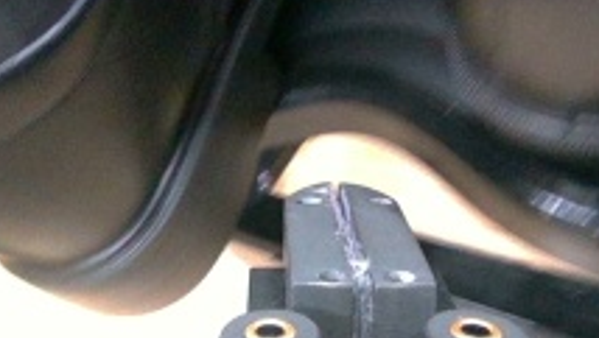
Prompt: Estimate depth: the surface at (239, 300). Reply in plain English.
Response: Close to 29.2 cm.

Prompt: Give me the depth of the surface at (93, 135). Reply in plain English.
Response: 14.7 cm or so.

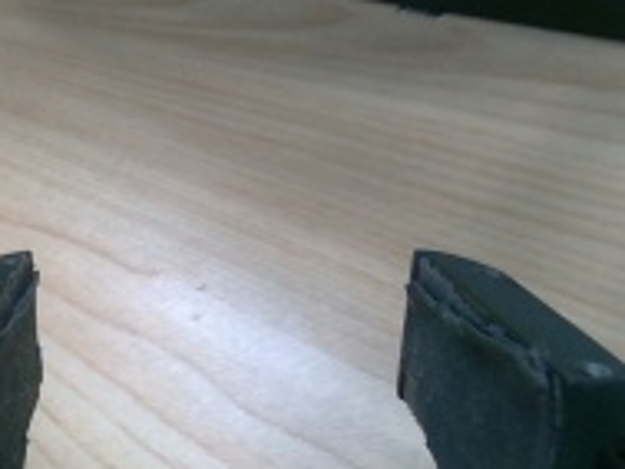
Prompt: Estimate depth: the surface at (596, 14). Reply in plain English.
Response: Close to 18.7 cm.

Prompt: Give me the depth of the surface at (345, 417). Reply in plain English.
Response: 14.9 cm or so.

